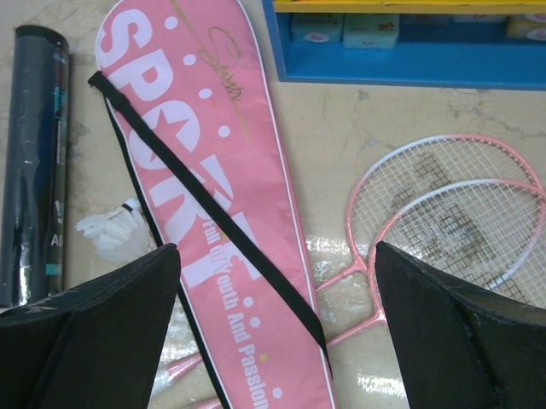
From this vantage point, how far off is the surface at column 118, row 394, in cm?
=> 9.3 cm
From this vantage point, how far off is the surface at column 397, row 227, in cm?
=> 40.7 cm
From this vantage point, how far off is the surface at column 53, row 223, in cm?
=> 43.6 cm
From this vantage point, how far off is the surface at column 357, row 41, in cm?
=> 44.6 cm
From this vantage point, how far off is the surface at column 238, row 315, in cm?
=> 38.7 cm
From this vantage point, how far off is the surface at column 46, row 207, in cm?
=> 43.2 cm
